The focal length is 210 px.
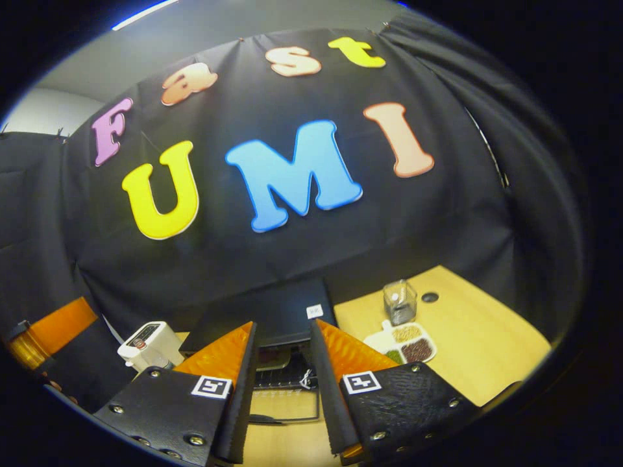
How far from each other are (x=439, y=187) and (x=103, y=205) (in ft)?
4.07

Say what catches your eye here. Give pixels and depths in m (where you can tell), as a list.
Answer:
- glass jar [400,301]
- lowered door [283,408]
- oven [276,308]: 0.432 m
- plate [272,359]
- wooden table [477,344]
- white toaster [150,344]

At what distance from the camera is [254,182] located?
1.843ft

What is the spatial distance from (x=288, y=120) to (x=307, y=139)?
8.9 centimetres

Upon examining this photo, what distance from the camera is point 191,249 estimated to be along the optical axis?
1.883 feet

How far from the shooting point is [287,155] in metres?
0.56

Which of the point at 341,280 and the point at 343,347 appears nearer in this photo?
the point at 343,347

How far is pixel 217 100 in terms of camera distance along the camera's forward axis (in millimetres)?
499

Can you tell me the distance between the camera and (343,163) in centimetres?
57.2

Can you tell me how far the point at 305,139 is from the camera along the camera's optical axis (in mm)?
551

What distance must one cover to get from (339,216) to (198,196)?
0.43 metres

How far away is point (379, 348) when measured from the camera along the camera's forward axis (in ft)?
1.35

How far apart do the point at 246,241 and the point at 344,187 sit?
0.34 metres

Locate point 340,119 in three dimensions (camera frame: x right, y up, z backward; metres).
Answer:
(0.104, 0.396, -0.546)

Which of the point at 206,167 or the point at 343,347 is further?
the point at 206,167

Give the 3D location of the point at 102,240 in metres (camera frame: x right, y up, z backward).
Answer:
(-0.820, -0.025, -0.507)

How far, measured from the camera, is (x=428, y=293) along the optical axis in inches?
22.46
